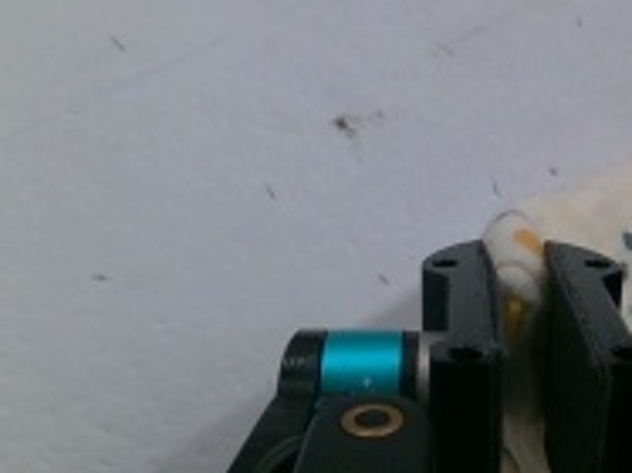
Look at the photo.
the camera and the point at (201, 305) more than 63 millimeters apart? yes
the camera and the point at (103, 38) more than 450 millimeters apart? no
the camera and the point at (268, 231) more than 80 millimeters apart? yes
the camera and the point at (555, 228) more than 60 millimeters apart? yes
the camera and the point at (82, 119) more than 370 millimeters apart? no
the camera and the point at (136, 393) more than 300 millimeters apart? no
